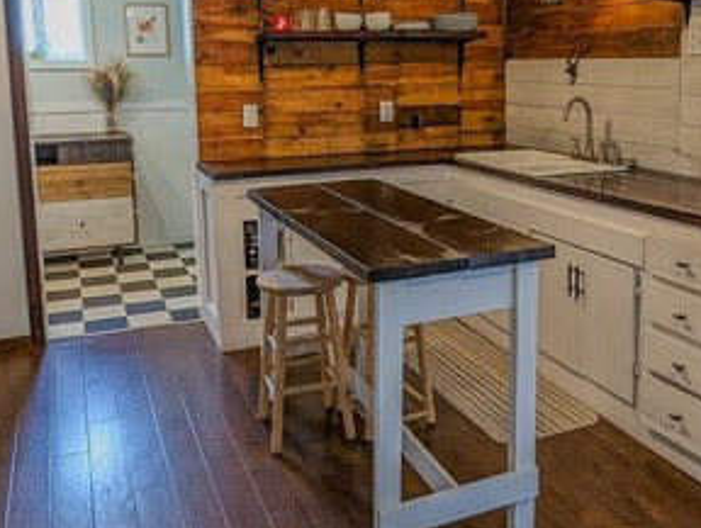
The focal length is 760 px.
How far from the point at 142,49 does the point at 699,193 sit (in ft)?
14.3

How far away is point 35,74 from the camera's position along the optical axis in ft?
18.3

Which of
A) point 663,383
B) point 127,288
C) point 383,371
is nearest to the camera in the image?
point 383,371

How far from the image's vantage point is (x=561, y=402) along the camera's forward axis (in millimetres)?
3173

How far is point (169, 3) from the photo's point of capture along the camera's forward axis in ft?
18.9

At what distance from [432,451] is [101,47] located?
13.8ft

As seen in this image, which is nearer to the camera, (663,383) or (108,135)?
(663,383)

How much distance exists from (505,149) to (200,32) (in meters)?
1.80

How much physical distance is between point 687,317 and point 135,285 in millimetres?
3536

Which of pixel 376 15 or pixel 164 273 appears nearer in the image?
pixel 376 15

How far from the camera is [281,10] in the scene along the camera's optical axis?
3891mm

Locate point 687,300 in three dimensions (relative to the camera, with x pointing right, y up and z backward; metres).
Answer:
(1.12, -0.11, -2.48)

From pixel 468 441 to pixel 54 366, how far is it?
2.01m

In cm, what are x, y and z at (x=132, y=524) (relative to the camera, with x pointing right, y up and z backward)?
(-66, -78, -250)

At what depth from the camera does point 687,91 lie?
10.2ft

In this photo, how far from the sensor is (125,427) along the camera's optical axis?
10.2 ft

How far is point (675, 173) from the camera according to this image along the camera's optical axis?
10.6 feet

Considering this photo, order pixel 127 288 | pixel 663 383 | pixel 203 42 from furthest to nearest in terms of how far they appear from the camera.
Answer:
pixel 127 288
pixel 203 42
pixel 663 383

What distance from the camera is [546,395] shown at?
129 inches

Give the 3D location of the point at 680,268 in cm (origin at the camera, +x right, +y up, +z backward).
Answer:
(110, -1, -249)

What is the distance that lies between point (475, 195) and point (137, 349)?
1833mm

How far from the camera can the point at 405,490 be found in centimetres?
263
